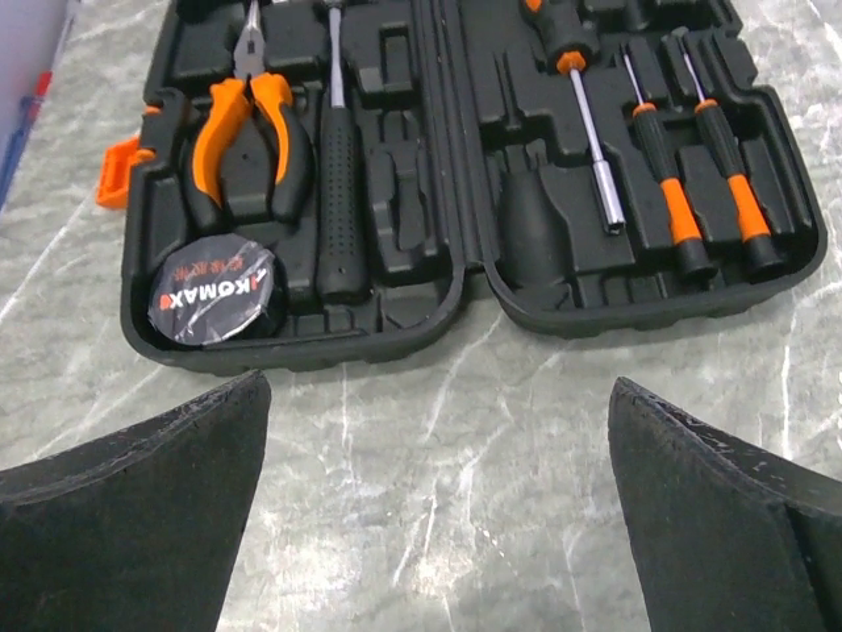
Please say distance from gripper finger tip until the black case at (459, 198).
around 4.9 inches
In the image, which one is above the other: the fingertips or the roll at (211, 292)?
the roll at (211, 292)
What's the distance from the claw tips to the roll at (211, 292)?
around 5.3 inches
